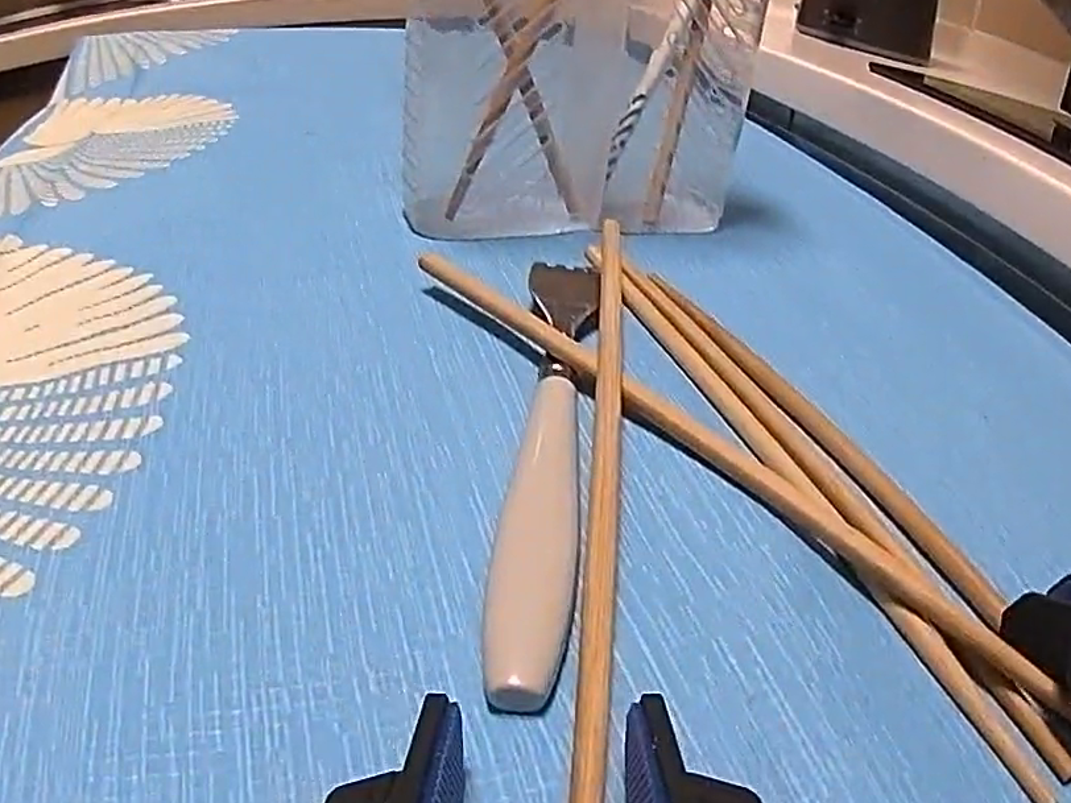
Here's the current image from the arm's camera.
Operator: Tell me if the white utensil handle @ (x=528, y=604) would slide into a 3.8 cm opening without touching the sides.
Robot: Yes.
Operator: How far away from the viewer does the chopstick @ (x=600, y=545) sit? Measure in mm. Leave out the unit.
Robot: 170
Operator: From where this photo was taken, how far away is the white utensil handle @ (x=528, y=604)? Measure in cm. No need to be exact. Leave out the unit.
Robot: 15
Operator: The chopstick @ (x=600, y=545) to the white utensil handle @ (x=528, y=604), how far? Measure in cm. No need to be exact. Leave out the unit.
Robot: 3
